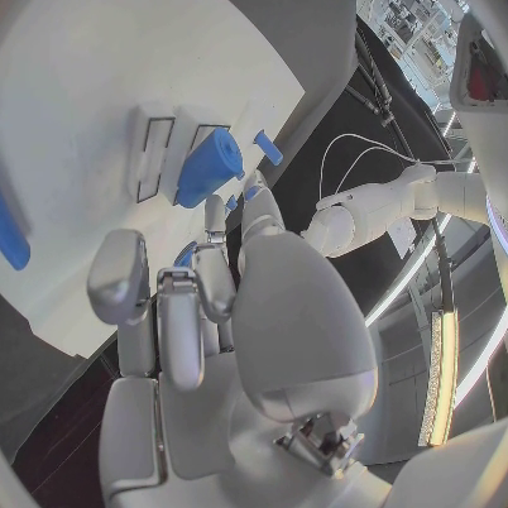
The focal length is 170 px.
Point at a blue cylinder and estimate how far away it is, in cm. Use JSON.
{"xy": [217, 158], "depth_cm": 11.0}
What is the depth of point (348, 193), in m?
0.33
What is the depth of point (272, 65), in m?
0.12
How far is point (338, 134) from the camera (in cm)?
56.9
